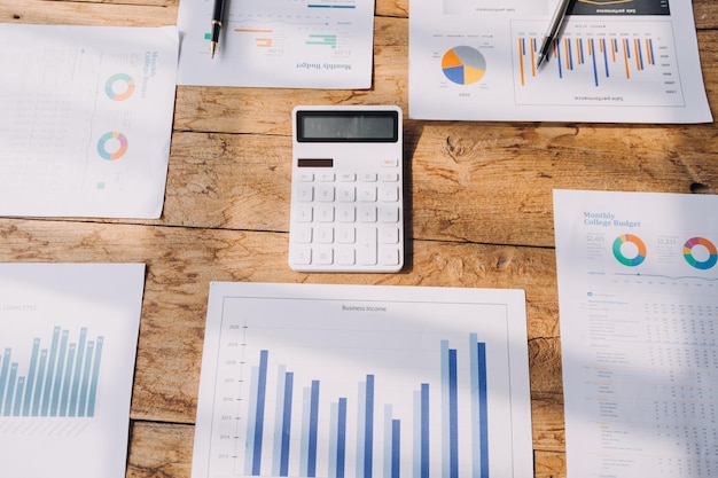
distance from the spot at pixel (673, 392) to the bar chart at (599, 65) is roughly 0.322 meters
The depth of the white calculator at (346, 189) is 0.748 meters.
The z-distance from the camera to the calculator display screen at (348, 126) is 0.756 meters.
